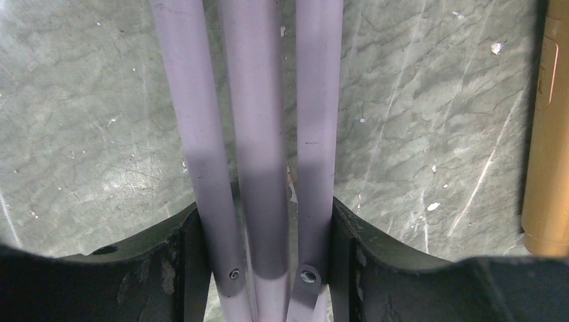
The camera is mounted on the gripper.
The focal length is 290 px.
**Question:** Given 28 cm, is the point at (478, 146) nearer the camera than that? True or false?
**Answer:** True.

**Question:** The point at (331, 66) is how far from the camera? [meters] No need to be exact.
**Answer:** 0.08 m.

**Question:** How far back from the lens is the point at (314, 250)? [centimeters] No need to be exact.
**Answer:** 11 cm.

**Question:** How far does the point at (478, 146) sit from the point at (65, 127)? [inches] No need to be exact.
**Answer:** 8 in.

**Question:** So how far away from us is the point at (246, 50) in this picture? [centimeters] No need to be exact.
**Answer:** 8 cm.

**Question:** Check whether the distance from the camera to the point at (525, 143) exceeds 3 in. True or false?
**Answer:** True.

